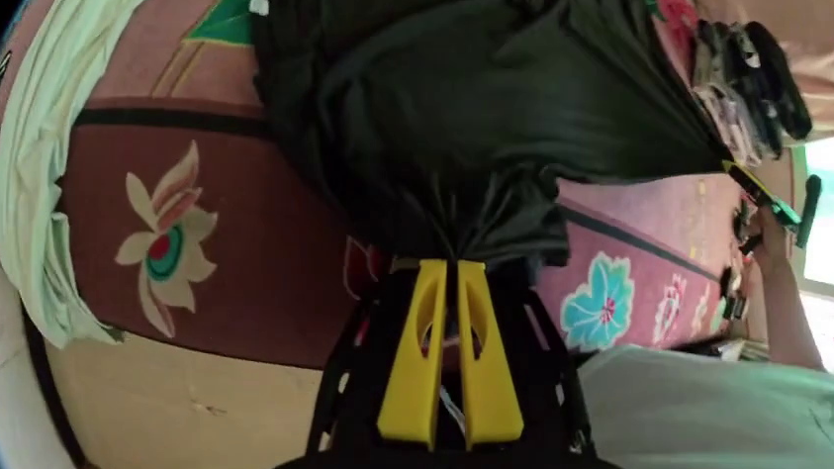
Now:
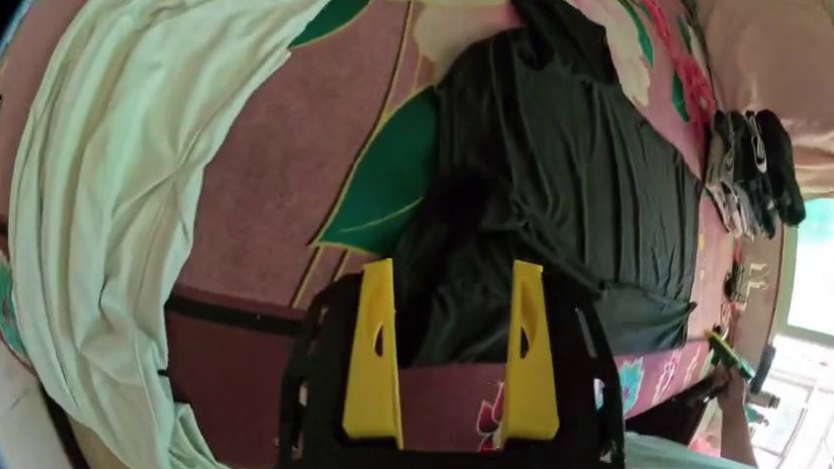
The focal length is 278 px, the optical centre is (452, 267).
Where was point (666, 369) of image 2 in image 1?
[667, 295]
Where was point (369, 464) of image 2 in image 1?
on the gripper
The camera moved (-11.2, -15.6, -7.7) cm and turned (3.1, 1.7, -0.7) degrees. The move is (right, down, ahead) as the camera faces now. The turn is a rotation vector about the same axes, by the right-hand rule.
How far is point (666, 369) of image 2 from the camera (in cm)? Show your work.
Match in image 1: (667, 295)
Lens distortion: too large to triangulate
Estimated depth ~ 50.1 cm
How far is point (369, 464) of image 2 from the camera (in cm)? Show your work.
Match in image 1: it moves with the camera, so can't triangulate
Estimated depth ~ 4.8 cm
